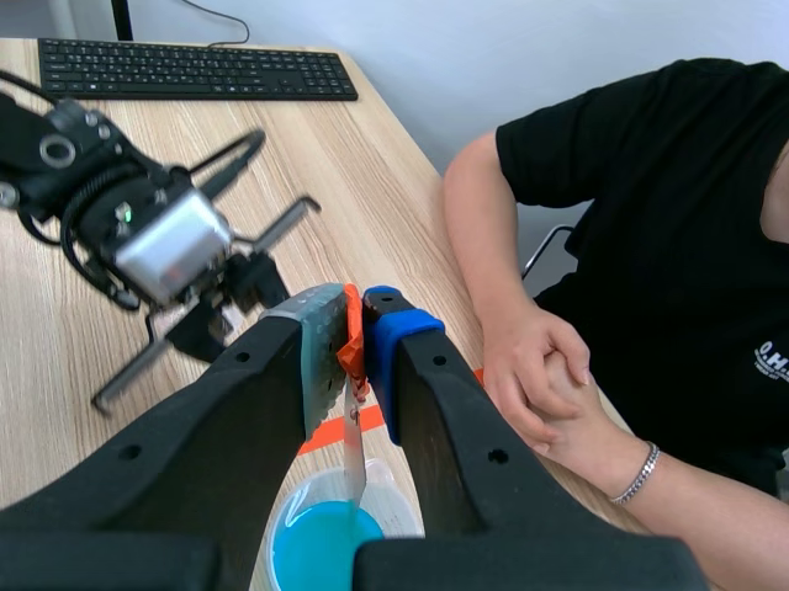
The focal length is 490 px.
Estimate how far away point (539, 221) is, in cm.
88.2
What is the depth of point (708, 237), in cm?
49.2
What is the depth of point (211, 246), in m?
0.209
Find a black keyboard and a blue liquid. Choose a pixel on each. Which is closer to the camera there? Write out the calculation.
Black keyboard: at (78, 68), depth ≈ 60.9 cm
Blue liquid: at (316, 548), depth ≈ 34.0 cm
Depths: 34.0 < 60.9
Closer to the camera: blue liquid
